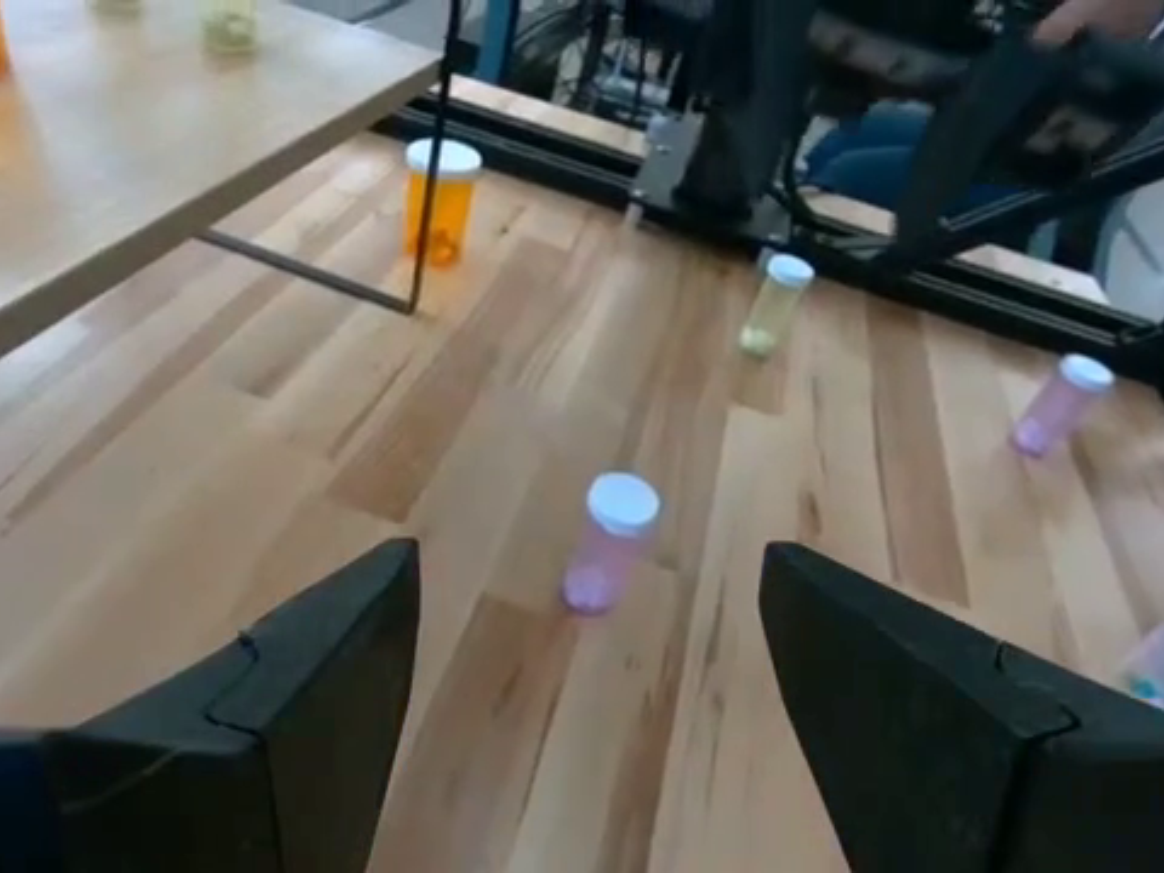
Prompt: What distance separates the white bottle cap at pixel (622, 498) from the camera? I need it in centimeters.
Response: 29.5 centimeters

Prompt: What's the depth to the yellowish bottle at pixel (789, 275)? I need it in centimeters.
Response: 46.3 centimeters

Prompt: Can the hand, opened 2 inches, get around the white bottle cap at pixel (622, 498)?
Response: yes

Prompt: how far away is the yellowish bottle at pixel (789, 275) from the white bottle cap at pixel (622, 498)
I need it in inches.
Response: 9.4 inches

